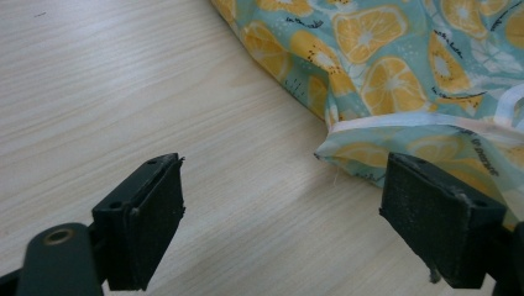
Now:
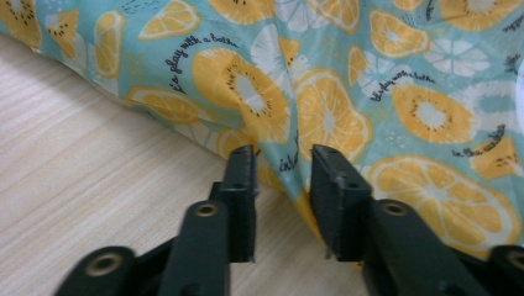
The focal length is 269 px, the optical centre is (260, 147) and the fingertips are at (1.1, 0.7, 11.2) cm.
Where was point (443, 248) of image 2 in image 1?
[478, 194]
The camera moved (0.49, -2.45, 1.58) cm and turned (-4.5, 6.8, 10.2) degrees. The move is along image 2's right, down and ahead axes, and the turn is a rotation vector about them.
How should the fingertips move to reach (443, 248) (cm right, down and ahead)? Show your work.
Match in image 1: (478, 194)
Lens distortion: small
Corrected for the turn = (478, 194) rotated by (4.5, -6.8, -10.2) degrees = (431, 137)
Disparity in y = 137 − 248 = -111 px
Pixels from centre = 137 − 147 = -10 px
Depth = (focal length × move down − pixels from centre × move ahead) ÷ disparity = (269 × (-2.45) − (-10) × 1.58) ÷ (-111) = (-659.05 − (-15.8)) ÷ (-111) = -643.25 ÷ (-111) = 5.8 cm
Right of the camera = (x − centre x) × depth ÷ focal length = (443 − 260) × 5.8 ÷ 269 = 3.9 cm
Down from the camera = (y − centre y) × depth ÷ focal length = (248 − 147) × 5.8 ÷ 269 = 2.2 cm
From the fingertips = (right, down, depth) − fingertips = (3.9, 2.2, 5.8) − (1.1, 0.7, 11.2) = (2.8, 1.5, -5.4) cm
Would the fingertips close on that exact spot? no
